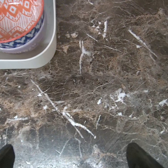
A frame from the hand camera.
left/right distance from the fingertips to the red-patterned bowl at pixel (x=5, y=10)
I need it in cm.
11.6 to the left
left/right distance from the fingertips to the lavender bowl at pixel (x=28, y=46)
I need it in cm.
6.6 to the left
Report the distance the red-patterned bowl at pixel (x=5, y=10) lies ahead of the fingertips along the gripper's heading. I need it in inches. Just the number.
7.2
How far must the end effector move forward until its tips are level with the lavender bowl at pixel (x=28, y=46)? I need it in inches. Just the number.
5.2
